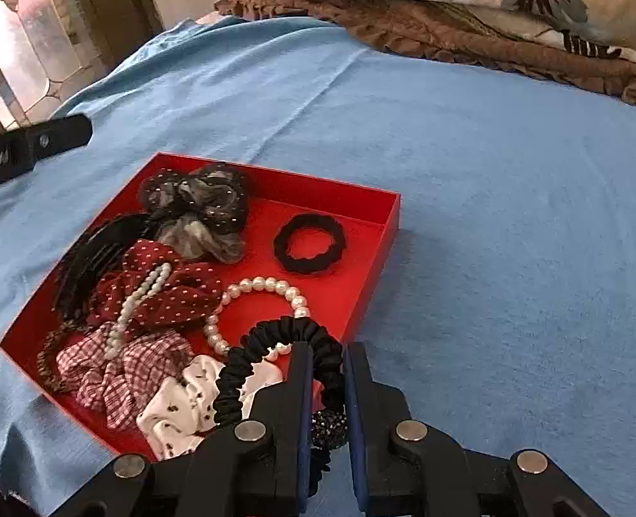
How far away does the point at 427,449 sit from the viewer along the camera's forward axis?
72 millimetres

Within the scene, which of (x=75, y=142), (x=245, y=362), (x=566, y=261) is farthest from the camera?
(x=566, y=261)

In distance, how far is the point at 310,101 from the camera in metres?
0.438

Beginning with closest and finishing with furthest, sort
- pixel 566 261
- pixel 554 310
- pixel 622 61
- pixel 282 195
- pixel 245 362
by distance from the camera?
pixel 245 362, pixel 554 310, pixel 566 261, pixel 282 195, pixel 622 61

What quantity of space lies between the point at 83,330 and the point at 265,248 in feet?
0.517

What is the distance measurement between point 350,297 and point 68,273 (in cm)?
21.2

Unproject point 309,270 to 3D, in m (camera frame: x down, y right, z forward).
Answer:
(0.009, -0.006, 0.275)

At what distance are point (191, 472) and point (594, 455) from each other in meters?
0.228

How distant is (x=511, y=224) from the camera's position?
287 mm

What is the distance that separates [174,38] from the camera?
65.8 cm

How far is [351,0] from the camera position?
0.540 m

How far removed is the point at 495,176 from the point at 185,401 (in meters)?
0.305

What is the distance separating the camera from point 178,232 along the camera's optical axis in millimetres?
280

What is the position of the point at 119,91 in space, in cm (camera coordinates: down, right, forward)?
(-28.7, -34.3, 57.1)

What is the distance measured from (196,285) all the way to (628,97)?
577 millimetres

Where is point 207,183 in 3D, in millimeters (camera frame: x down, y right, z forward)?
(-55, -82, 280)

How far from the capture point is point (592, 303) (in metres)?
0.231

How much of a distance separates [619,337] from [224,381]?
0.839 ft

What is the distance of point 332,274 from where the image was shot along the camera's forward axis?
0.915 ft

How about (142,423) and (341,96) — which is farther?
(341,96)

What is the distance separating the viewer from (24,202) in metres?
0.413

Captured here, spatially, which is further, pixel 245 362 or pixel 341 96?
pixel 341 96

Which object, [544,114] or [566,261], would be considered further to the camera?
[544,114]
